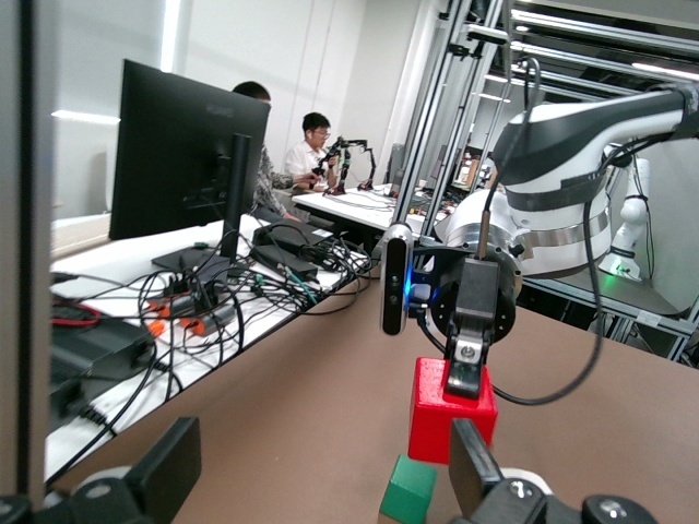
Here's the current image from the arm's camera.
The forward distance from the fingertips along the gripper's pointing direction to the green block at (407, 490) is 28.5cm.
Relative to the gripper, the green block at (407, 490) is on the right.
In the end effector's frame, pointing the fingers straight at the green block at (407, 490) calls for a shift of 7.1cm to the right and 21.2cm down.
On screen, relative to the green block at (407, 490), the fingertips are higher.
